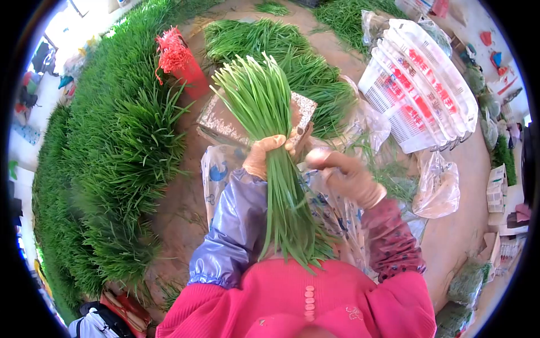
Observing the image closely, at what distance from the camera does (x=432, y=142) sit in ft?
2.152

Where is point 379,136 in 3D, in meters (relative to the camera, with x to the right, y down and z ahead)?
(0.660, -0.177, 0.898)

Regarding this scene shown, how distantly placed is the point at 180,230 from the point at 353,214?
900mm

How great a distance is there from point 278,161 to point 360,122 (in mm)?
802

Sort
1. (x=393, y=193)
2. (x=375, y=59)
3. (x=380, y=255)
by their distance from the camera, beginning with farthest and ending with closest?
1. (x=393, y=193)
2. (x=375, y=59)
3. (x=380, y=255)

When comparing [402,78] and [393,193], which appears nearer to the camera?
[402,78]

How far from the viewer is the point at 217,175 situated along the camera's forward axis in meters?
0.435

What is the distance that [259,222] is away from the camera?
0.353 m

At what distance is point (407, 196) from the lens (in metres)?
0.815

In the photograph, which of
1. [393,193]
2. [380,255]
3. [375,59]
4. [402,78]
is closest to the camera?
[380,255]

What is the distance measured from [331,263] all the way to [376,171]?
2.749 feet

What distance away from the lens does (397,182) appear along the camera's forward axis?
0.840 m

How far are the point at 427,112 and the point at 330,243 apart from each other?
868mm

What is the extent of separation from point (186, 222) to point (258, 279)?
0.780 meters

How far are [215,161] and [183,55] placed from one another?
55.7 centimetres

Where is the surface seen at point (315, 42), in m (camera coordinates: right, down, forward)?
(0.357, -0.996, 1.110)

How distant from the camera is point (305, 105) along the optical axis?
690 millimetres

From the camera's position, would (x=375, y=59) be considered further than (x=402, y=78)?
Yes

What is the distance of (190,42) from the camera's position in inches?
44.47

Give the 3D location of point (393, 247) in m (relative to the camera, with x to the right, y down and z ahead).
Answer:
(0.249, 0.168, 0.258)

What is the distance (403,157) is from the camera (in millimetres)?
898

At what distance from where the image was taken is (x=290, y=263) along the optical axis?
266 mm

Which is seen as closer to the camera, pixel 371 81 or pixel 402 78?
pixel 402 78
